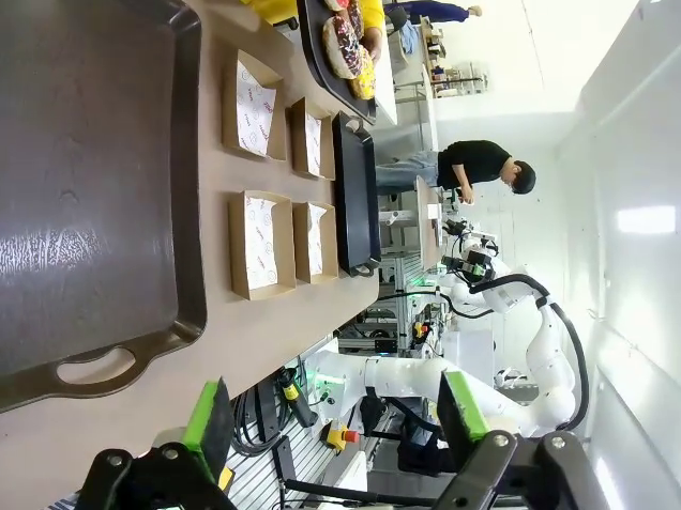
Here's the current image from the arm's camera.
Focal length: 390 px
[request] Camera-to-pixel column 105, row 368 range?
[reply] Roughly 29.4 centimetres from the viewpoint.
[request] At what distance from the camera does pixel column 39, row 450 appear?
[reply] Its depth is about 21.4 centimetres.
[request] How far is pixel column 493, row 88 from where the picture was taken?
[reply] Pixel column 493, row 88 sits about 399.6 centimetres away.
